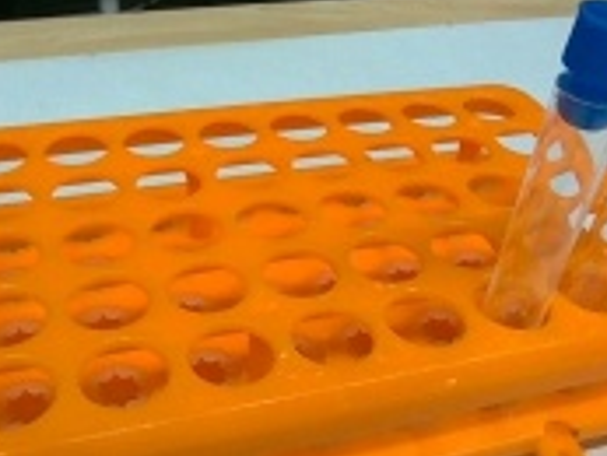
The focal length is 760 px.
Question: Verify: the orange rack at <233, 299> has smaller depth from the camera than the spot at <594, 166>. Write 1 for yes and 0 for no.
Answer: 0

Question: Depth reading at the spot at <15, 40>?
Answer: That's 43.0 centimetres.

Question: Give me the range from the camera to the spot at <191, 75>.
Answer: It's roughly 36.6 centimetres from the lens.

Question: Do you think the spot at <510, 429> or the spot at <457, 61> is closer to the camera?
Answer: I'd say the spot at <510, 429>.

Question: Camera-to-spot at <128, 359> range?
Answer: Roughly 15.8 centimetres from the viewpoint.

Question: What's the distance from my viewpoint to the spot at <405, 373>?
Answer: 15.9 centimetres, roughly.

